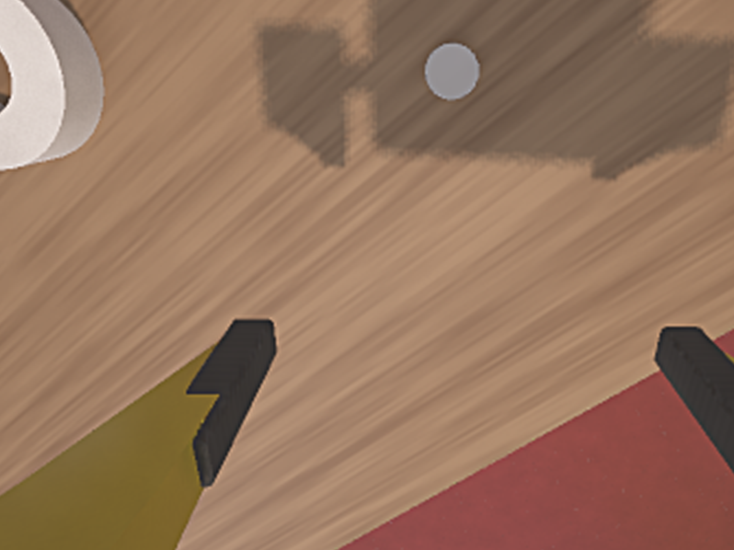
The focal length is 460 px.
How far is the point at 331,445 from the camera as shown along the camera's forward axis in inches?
9.59

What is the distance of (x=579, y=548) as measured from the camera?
116.0 centimetres

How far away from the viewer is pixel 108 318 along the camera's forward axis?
0.233 m

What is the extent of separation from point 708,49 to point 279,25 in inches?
5.98

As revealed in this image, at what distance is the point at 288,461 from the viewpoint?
253 mm

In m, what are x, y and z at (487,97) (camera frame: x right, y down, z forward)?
(0.045, -0.065, 0.159)

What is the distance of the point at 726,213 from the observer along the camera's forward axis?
16.0 centimetres

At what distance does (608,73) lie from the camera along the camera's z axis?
0.147 meters

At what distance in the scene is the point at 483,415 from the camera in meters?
0.220

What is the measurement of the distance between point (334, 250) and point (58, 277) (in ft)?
0.420

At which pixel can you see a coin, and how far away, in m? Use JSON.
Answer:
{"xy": [452, 71], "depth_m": 0.156}

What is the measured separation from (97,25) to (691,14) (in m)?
0.213

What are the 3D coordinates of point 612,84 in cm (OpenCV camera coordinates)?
(8.8, -6.8, 14.9)

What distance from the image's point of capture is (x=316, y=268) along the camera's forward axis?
0.203 metres
